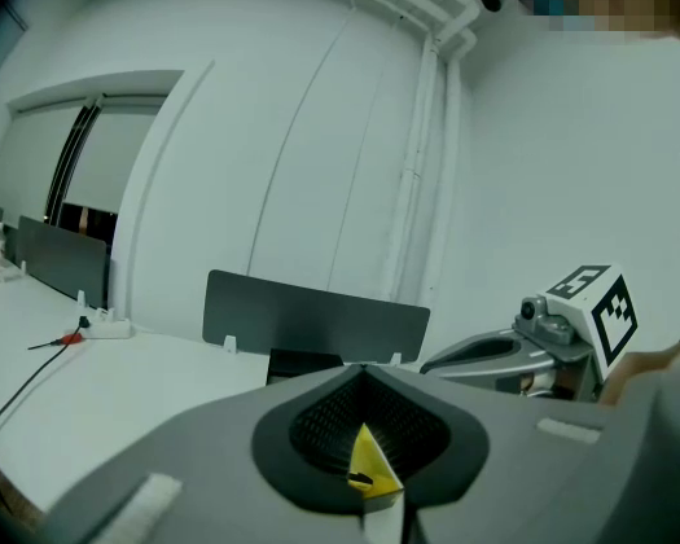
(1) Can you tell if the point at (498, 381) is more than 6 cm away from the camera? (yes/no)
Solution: yes
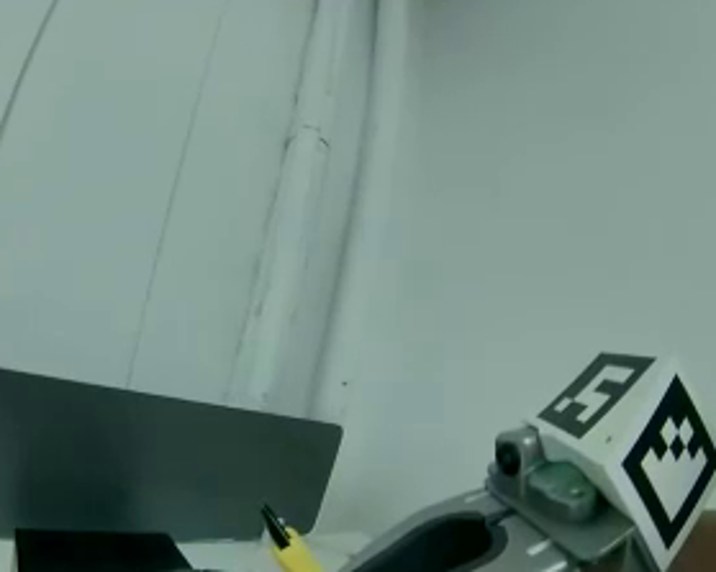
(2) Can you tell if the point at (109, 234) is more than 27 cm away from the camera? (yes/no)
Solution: yes
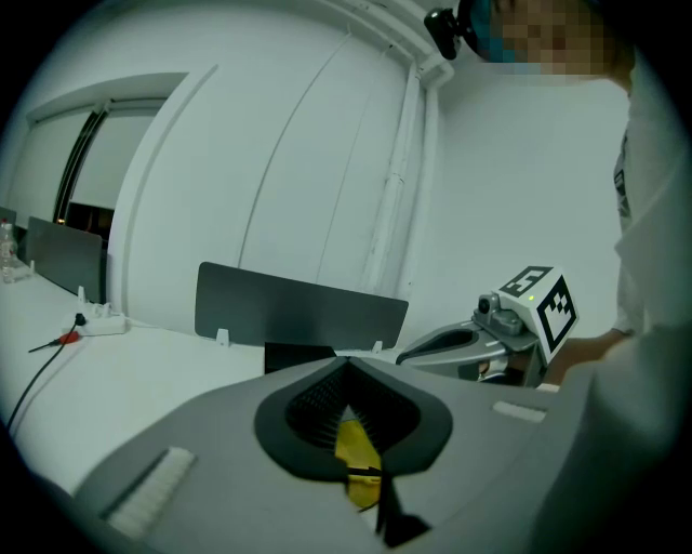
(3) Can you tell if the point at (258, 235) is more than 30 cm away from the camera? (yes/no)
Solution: yes
